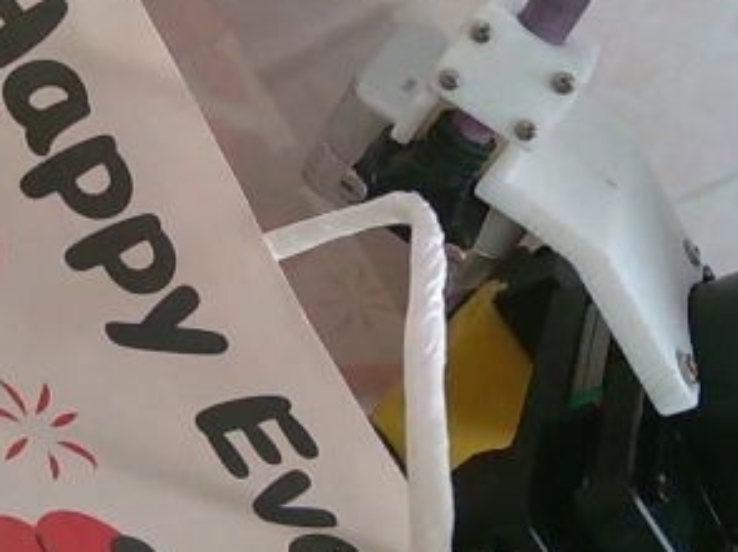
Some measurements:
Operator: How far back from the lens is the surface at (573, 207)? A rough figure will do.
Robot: It's 7 in away.
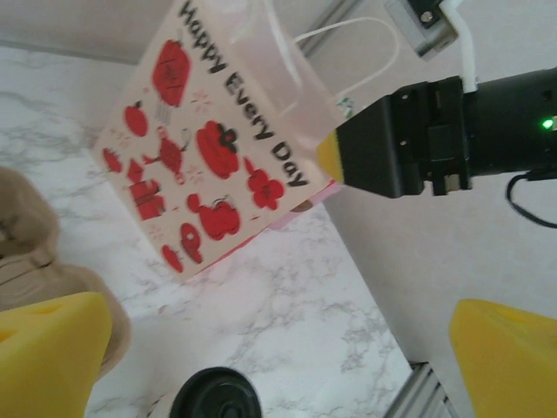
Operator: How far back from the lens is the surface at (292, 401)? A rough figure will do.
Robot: It's 18 in away.
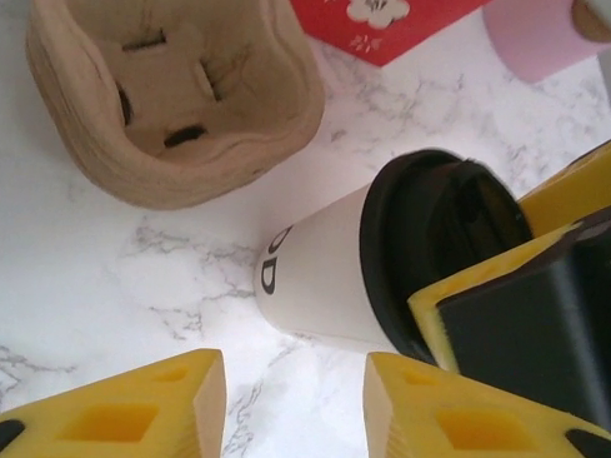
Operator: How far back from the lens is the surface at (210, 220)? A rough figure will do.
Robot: It's 10 in away.
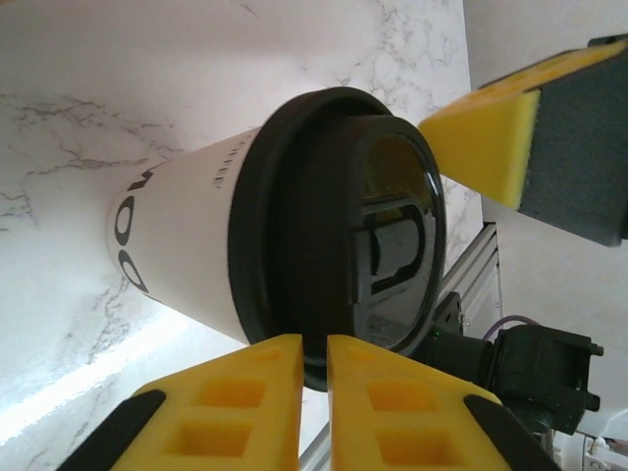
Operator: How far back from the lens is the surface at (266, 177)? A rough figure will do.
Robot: It's 4 in away.
